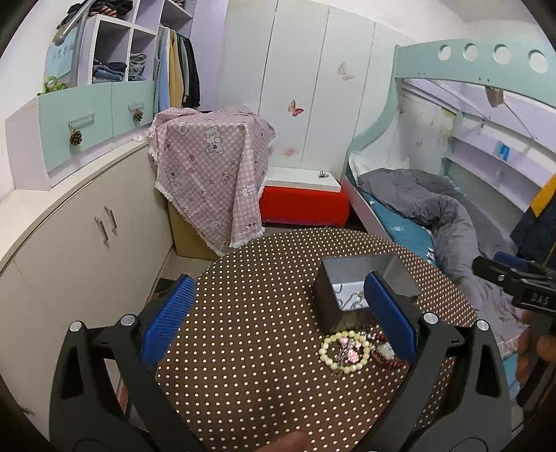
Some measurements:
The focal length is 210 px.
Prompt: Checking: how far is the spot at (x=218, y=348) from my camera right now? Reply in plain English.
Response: Roughly 8.7 inches.

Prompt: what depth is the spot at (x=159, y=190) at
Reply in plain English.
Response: Its depth is about 37.6 inches.

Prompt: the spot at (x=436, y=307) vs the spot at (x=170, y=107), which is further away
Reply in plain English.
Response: The spot at (x=170, y=107), I'd say.

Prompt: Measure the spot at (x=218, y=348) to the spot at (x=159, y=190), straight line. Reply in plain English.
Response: It's about 37.4 inches.

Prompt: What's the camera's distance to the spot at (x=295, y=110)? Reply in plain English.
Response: It's 58.4 inches away.

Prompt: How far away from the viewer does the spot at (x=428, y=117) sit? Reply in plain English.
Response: The camera is 57.6 inches from the spot at (x=428, y=117).

